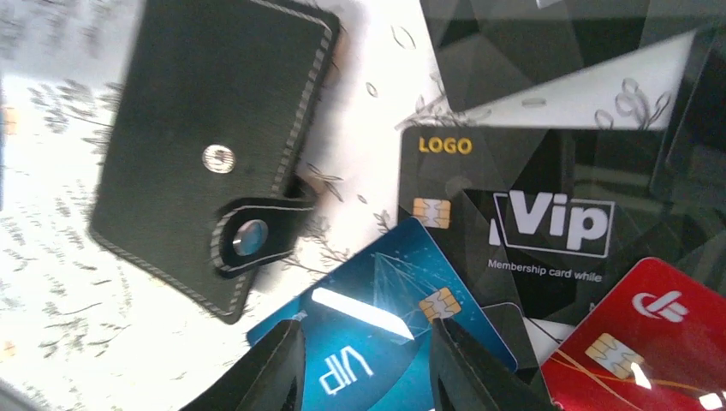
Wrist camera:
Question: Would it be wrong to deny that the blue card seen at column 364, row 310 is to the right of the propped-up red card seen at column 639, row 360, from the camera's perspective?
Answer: No

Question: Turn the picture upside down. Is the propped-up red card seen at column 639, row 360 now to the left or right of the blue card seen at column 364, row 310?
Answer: Left

